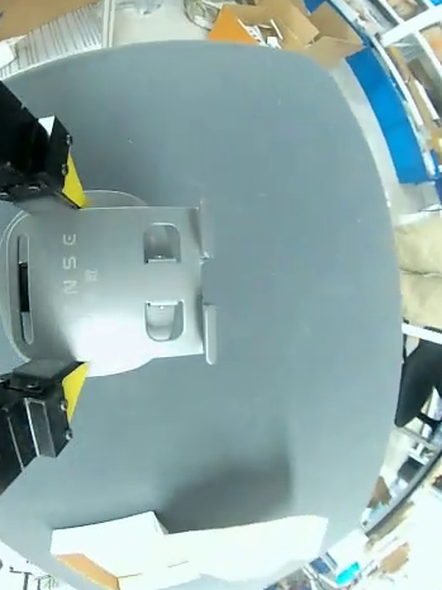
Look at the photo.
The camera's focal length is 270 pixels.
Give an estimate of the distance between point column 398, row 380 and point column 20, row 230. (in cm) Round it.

54 cm.

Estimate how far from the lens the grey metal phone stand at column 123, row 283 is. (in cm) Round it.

10 cm.

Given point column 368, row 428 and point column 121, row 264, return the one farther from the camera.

Point column 368, row 428.

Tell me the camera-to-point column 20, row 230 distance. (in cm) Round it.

9 cm.

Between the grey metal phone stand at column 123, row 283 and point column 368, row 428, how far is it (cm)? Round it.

47 cm.

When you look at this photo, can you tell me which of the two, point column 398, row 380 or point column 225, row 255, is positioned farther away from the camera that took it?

Point column 398, row 380.

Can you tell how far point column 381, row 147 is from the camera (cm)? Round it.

145 cm.

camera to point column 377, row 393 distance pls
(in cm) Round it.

36 cm.

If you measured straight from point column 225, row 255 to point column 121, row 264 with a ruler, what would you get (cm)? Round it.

14 cm.

